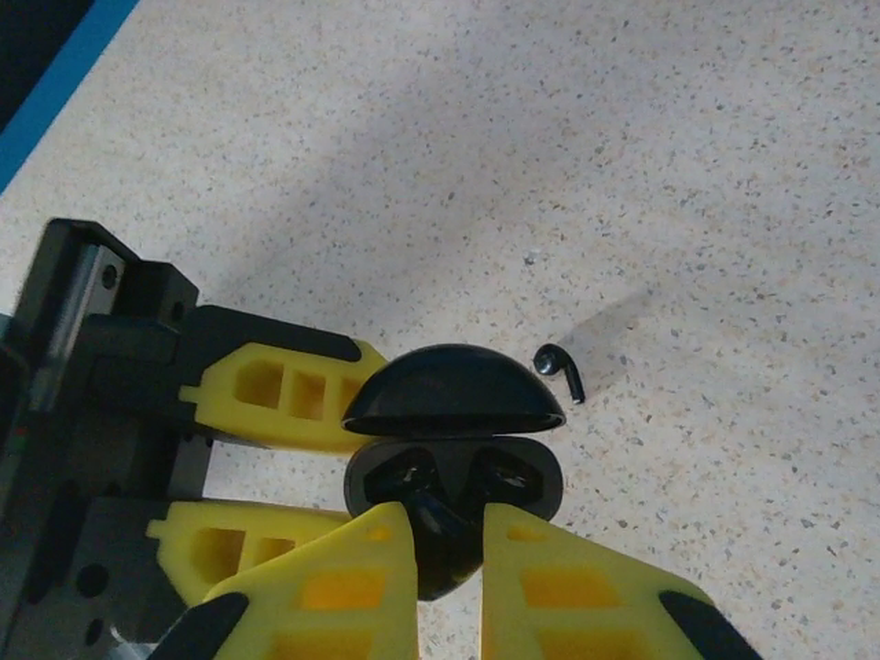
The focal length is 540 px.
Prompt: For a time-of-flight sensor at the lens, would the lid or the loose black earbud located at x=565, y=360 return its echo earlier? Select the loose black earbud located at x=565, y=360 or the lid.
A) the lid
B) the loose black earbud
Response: A) the lid

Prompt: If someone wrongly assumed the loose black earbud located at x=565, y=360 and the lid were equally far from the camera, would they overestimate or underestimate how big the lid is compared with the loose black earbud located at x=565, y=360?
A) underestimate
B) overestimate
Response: B) overestimate

